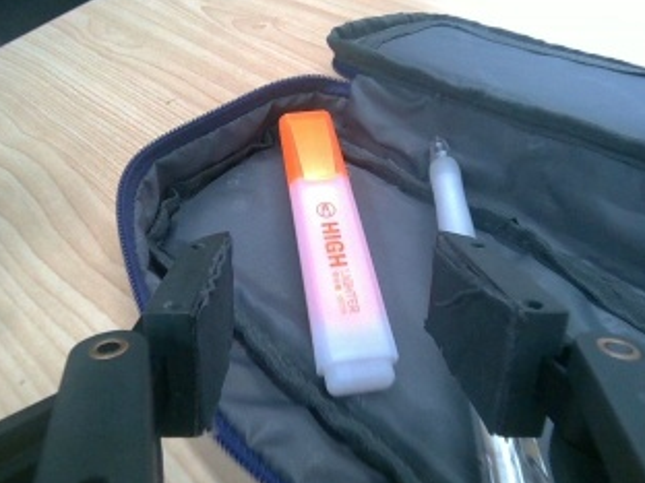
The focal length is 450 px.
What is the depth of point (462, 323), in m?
0.087
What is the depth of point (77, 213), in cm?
22.1
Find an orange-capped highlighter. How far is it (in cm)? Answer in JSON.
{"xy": [352, 337], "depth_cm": 13.8}
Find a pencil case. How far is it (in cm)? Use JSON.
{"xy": [590, 139], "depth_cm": 14.9}
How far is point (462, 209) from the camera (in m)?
0.159
